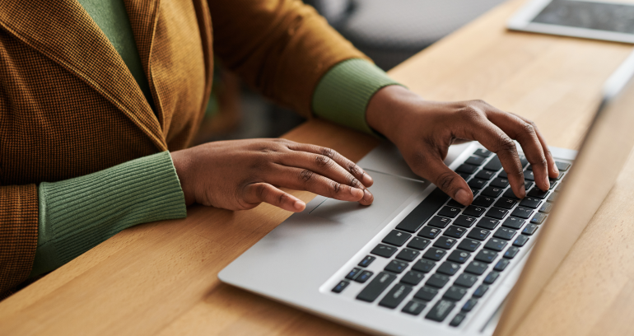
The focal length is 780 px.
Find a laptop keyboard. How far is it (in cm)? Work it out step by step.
Position in the image: (455, 243)
Edges: (363, 301), (566, 162)
Apparent size = sqrt((566 - 363)**2 + (301 - 162)**2) = 246 px
Real size ~ 19.6 cm
Distance from the camera = focal length * real size / apparent size = 780 * 19.6 / 246 = 62.1 cm
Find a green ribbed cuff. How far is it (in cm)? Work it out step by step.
Position in the image: (104, 207)
Edges: (39, 237), (175, 173)
Apparent size = sqrt((175 - 39)**2 + (237 - 173)**2) = 150 px
Real size ~ 13.5 cm
Distance from the camera = focal length * real size / apparent size = 780 * 13.5 / 150 = 70.2 cm
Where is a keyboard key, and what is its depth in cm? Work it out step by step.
Position in the image: (376, 287)
Edges: (361, 300), (393, 274)
Apparent size = sqrt((393 - 361)**2 + (300 - 274)**2) = 41 px
Real size ~ 3.1 cm
Distance from the camera = focal length * real size / apparent size = 780 * 3.1 / 41 = 59.0 cm
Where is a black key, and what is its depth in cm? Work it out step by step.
Position in the image: (423, 211)
Edges: (403, 230), (444, 193)
Apparent size = sqrt((444 - 403)**2 + (230 - 193)**2) = 55 px
Real size ~ 4.8 cm
Distance from the camera = focal length * real size / apparent size = 780 * 4.8 / 55 = 68.1 cm
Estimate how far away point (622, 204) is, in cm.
69.2
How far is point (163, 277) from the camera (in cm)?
63.8
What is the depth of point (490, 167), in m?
0.741
